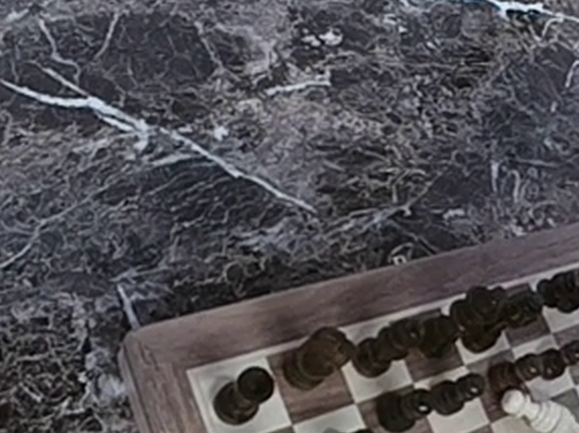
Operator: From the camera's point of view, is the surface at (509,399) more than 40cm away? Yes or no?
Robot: No
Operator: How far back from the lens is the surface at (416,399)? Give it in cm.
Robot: 26.3
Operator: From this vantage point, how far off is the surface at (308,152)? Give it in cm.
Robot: 36.8
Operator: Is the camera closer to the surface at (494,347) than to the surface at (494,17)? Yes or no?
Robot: Yes
